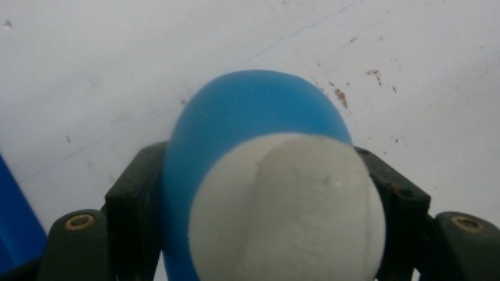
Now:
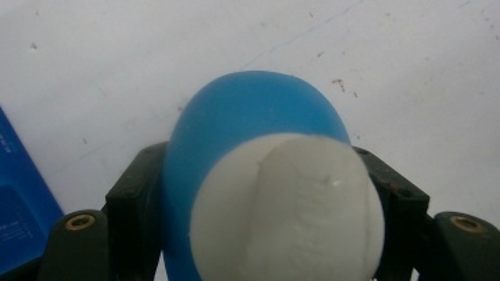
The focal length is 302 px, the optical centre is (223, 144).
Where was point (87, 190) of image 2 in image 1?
[70, 197]
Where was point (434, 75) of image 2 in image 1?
[488, 68]
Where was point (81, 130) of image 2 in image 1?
[63, 126]
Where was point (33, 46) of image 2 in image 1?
[8, 23]
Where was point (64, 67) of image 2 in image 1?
[44, 49]
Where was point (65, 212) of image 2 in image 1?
[43, 224]
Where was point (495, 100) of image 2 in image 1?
out of view
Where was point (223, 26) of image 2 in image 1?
[237, 5]
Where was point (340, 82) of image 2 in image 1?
[374, 74]
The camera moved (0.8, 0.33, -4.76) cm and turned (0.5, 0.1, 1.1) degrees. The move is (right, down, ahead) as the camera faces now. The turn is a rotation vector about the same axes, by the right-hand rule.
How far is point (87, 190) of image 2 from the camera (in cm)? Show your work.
Same point in image 1: (70, 197)
Lens distortion: small
Corrected for the turn = (70, 197) rotated by (-0.5, -0.1, -1.1) degrees = (70, 203)
Parallax in x = 70 - 87 = -17 px
Pixels from centre = 70 - 223 = -153 px
Depth = (focal length × move right - pixels from centre × move ahead) / parallax = (302 × 0.8 - (-153) × (-4.76)) / (-17) = (241.6 - 728.28) / (-17) = -486.68 / (-17) = 28.6 cm
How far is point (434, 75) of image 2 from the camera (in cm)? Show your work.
Same point in image 1: (488, 68)
Lens distortion: small
Corrected for the turn = (488, 68) rotated by (-0.5, -0.1, -1.1) degrees = (485, 66)
Parallax in x = 485 - 434 = 51 px
Pixels from centre = 485 - 223 = 262 px
Depth = (focal length × move right - pixels from centre × move ahead) / parallax = (302 × 0.8 - 262 × (-4.76)) / 51 = (241.6 - (-1247.12)) / 51 = 1488.72 / 51 = 29.2 cm
